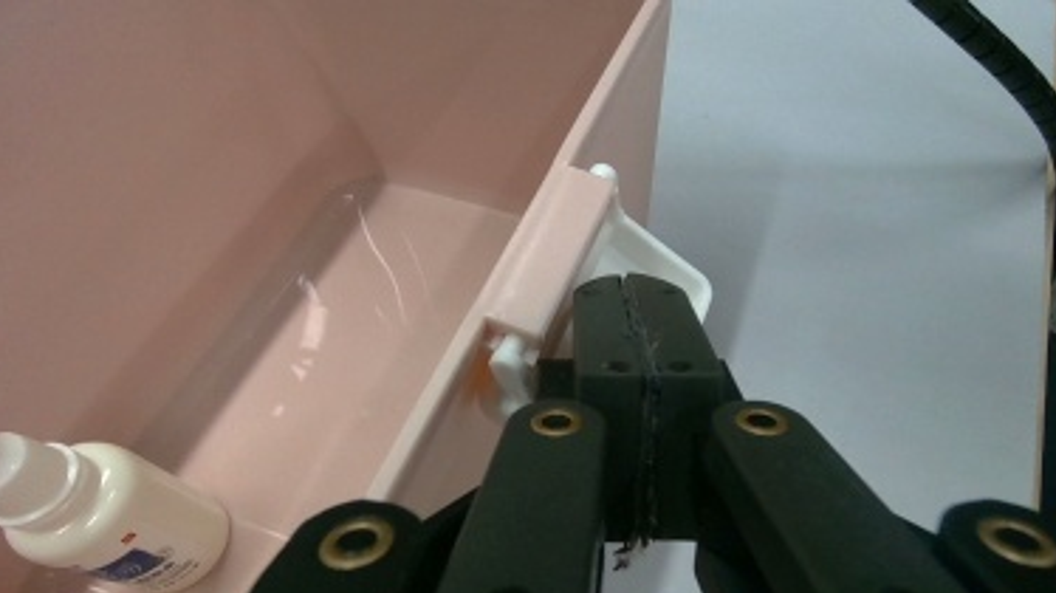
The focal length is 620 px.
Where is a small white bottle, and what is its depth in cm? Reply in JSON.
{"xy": [114, 532], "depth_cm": 15.5}
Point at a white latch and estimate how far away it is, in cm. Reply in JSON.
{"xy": [650, 261], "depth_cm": 10.6}
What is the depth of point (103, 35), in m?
0.174
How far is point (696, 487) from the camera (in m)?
0.083
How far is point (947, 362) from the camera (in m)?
0.223
